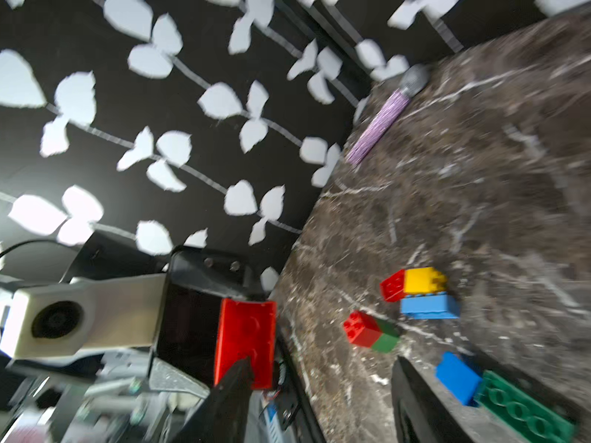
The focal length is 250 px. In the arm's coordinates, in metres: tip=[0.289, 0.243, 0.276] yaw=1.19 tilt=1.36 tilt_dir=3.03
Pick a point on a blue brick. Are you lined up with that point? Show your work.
Blue brick: at (456, 375)
Spot straight below the gripper: (545, 434)
Offset right in the image ≈ -0.051 m
Offset up in the image ≈ 0.050 m
Image right, in the arm's axes = (cos(yaw), sin(yaw)) = (cos(1.19), sin(1.19)) = (0.372, 0.928)
Image up, in the arm's axes = (-sin(yaw), cos(yaw)) = (-0.928, 0.372)
Move = offset right × image right + offset up × image up = -0.051 × (0.372, 0.928) + 0.050 × (-0.928, 0.372) = (-0.065, -0.029) m
Goal = tip + move = (0.289, 0.243) + (-0.065, -0.029) = (0.224, 0.214) m
Length of the move = √((-0.065)² + (-0.029)²) = 0.071 m
Lined up (within 0.02 m)? 0.071 ≥ 0.02, so no
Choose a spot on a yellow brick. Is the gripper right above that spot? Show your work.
Yellow brick: at (424, 280)
Spot straight below the gripper: (545, 434)
Offset right in the image ≈ -0.051 m
Offset up in the image ≈ 0.158 m
Image right, in the arm's axes = (cos(yaw), sin(yaw)) = (cos(1.19), sin(1.19)) = (0.372, 0.928)
Image up, in the arm's axes = (-sin(yaw), cos(yaw)) = (-0.928, 0.372)
Move = offset right × image right + offset up × image up = -0.051 × (0.372, 0.928) + 0.158 × (-0.928, 0.372) = (-0.166, 0.011) m
Goal = tip + move = (0.289, 0.243) + (-0.166, 0.011) = (0.123, 0.254) m
Length of the move = √((-0.166)² + 0.011²) = 0.166 m
Lined up (within 0.02 m)? 0.166 ≥ 0.02, so no
